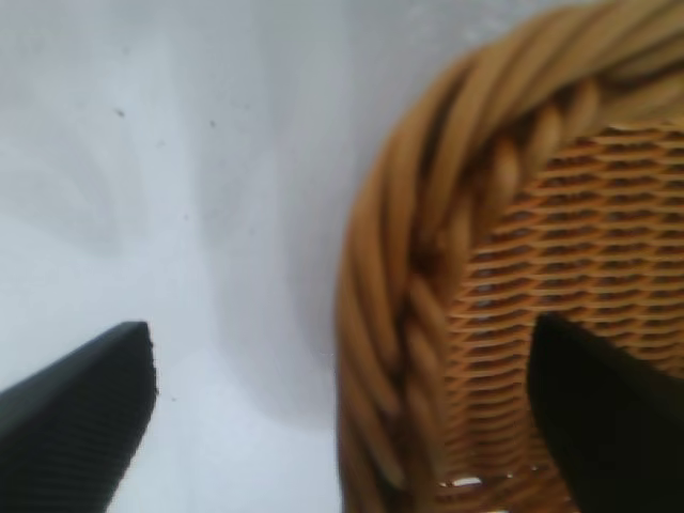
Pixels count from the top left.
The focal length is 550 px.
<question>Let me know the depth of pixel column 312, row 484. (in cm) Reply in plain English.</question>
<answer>The range from the camera to pixel column 312, row 484 is 20 centimeters.</answer>
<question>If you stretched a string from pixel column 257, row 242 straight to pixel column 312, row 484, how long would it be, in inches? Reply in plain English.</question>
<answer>The Euclidean distance from pixel column 257, row 242 to pixel column 312, row 484 measures 4 inches.</answer>
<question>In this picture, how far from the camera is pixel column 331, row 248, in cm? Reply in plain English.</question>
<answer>From the lens, pixel column 331, row 248 is about 17 centimeters away.</answer>
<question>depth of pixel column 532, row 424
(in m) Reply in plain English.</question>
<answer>The range from the camera to pixel column 532, row 424 is 0.20 meters.</answer>
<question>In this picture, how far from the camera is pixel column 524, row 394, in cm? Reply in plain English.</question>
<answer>Pixel column 524, row 394 appears at a camera distance of 20 centimeters.</answer>
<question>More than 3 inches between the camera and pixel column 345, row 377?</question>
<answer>Yep.</answer>
